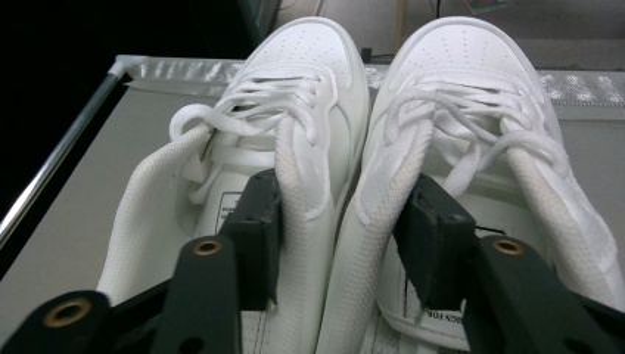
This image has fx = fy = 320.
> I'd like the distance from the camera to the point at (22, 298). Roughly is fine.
22 centimetres
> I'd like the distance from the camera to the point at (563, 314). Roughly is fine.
5 centimetres
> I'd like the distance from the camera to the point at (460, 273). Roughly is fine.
7 centimetres
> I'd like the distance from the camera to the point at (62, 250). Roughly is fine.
23 centimetres
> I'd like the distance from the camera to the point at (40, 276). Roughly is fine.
22 centimetres
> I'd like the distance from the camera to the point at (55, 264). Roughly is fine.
23 centimetres
